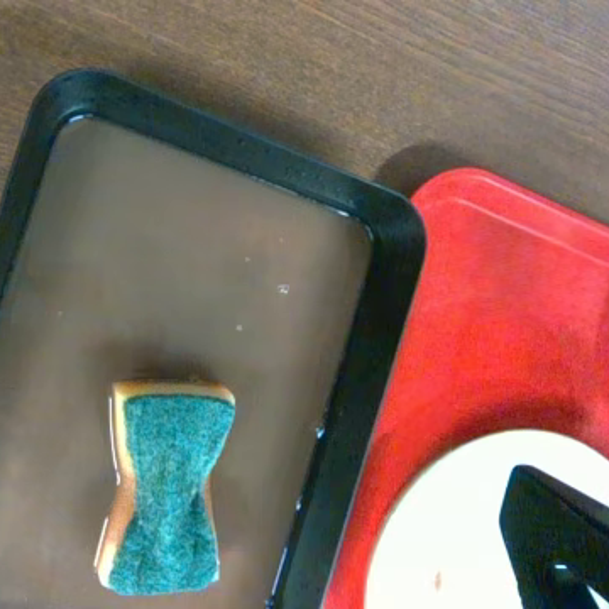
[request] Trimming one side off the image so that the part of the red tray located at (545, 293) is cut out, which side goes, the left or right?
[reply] right
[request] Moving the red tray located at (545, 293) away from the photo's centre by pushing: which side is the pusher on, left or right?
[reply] left
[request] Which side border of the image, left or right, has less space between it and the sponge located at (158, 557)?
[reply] left
